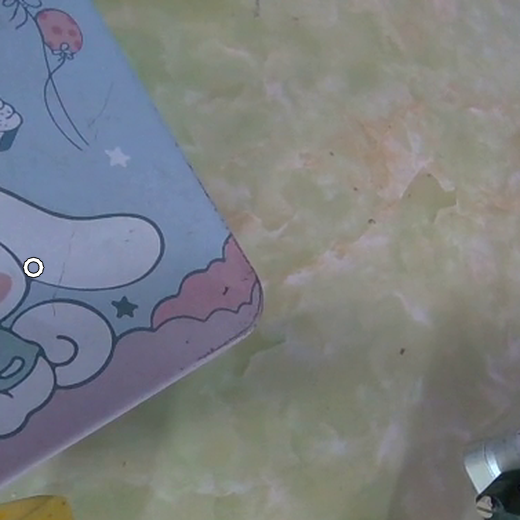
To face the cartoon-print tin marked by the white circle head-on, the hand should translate 74 mm to the left and 22 mm up.
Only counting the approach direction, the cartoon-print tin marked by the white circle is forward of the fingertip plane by 48 mm.
